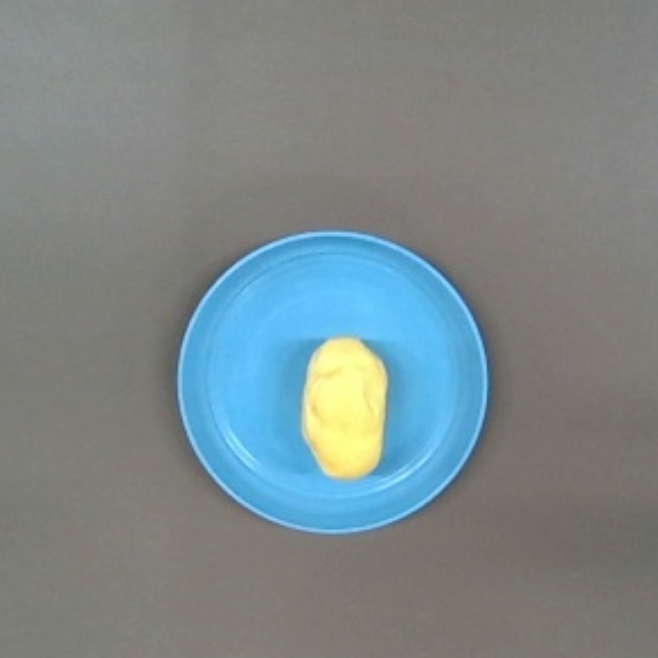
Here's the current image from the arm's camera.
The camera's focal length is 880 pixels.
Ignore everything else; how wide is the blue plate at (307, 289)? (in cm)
19.8 centimeters
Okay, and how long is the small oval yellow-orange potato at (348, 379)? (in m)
0.086 meters
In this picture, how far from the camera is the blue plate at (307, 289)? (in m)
0.564 meters
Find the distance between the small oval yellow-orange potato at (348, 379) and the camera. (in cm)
52.7 centimeters
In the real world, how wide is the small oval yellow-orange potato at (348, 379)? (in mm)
50 millimeters
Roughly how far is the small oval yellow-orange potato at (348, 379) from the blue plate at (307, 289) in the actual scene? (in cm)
7.4 centimeters
